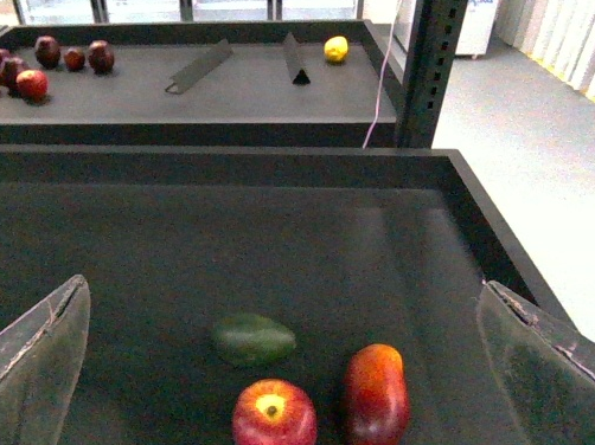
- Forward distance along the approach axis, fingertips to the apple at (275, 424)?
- Around 0.186 m forward.
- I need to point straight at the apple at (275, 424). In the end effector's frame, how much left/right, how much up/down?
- Shift 0.020 m right and 0.327 m down.
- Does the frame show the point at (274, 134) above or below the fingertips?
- In the frame, the point at (274, 134) is above the fingertips.
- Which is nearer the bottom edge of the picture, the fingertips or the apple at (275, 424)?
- The apple at (275, 424) is closer to the bottom edge than the fingertips.
